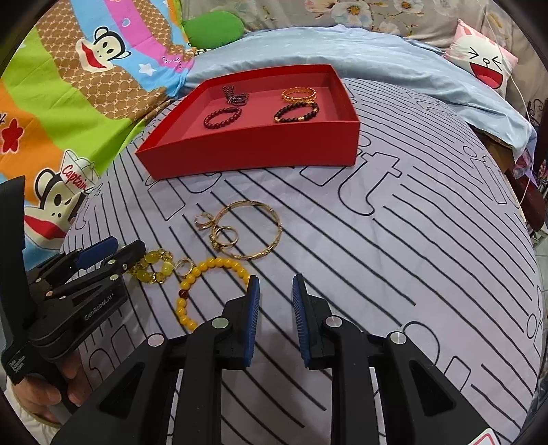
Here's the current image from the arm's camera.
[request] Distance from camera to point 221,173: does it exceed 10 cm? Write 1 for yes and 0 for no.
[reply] 1
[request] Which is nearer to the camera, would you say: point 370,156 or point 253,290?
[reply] point 253,290
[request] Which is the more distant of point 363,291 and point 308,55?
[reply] point 308,55
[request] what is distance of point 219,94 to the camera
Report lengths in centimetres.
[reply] approx. 34.6 cm
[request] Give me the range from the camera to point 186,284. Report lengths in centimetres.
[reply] approx. 15.4 cm
